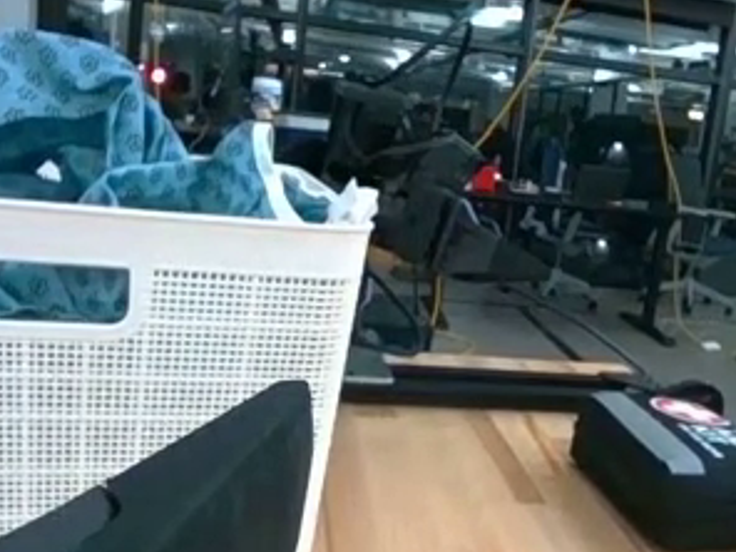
How much distance separates the camera from pixel column 264, row 133? 42.3 centimeters.
Depth estimate for pixel column 319, row 319, please. 39.3 centimeters.
How much further from the lens than pixel column 95, row 257 is pixel column 690, row 409? 28.2 centimeters.
